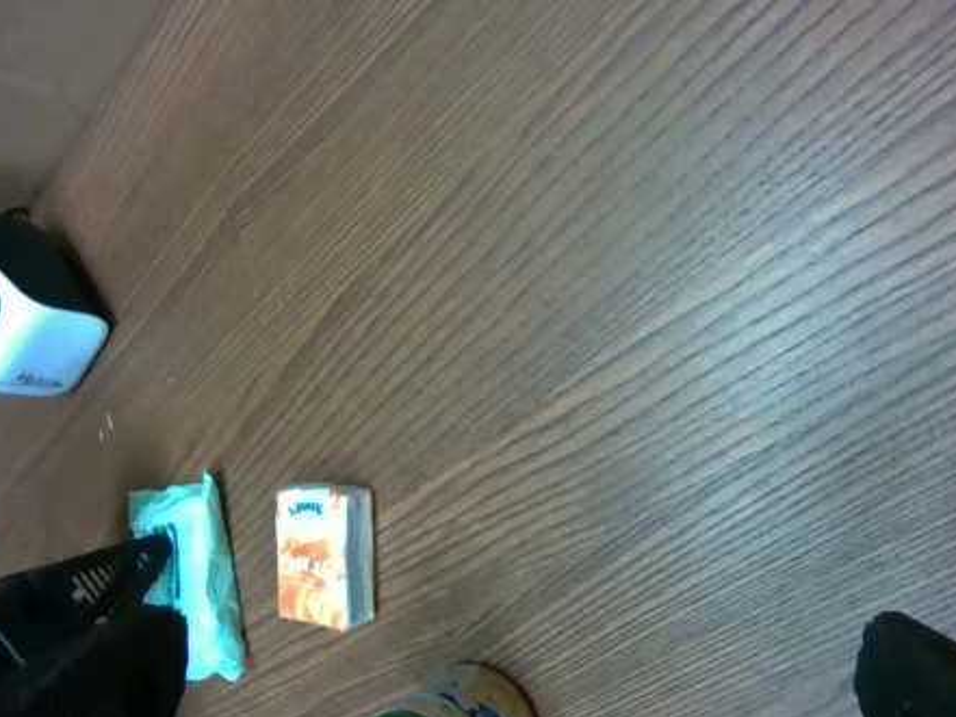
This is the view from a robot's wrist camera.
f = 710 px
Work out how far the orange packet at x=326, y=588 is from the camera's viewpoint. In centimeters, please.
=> 38.1 centimeters
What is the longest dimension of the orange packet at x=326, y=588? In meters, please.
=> 0.076 meters
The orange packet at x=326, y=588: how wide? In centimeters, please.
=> 5.4 centimeters
